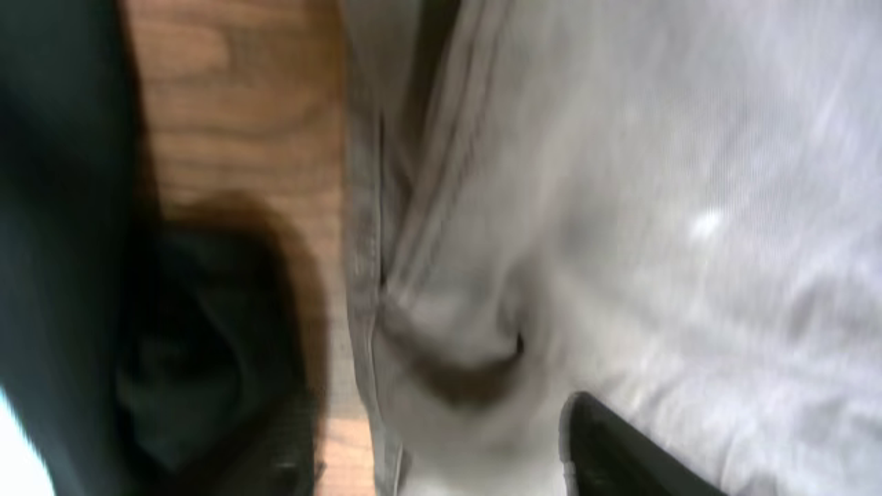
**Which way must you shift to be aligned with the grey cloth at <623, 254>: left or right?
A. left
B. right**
B

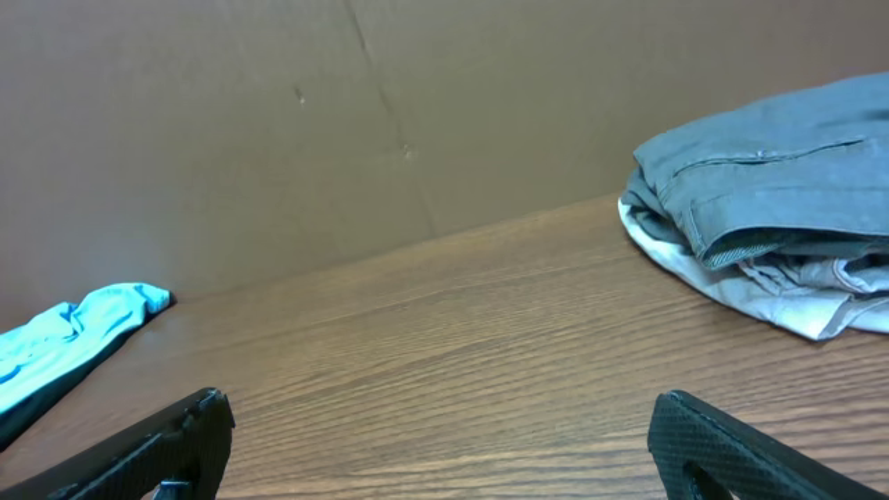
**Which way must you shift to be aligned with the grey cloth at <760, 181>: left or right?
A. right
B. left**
A

